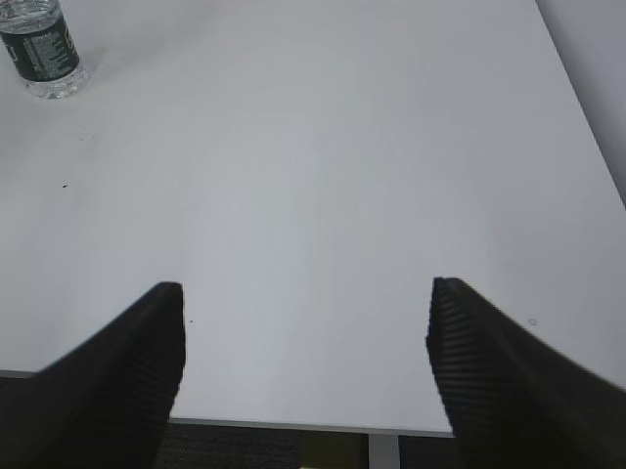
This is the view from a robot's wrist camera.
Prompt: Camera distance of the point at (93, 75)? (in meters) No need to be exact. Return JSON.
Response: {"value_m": 0.51}

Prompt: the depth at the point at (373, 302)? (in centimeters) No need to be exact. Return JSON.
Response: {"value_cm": 38}

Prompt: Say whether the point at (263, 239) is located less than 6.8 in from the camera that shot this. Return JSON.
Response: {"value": false}

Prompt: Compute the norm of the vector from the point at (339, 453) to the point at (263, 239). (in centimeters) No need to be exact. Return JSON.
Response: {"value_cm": 18}

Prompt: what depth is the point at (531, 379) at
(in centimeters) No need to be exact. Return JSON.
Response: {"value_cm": 8}

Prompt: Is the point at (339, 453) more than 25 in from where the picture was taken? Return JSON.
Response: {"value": false}

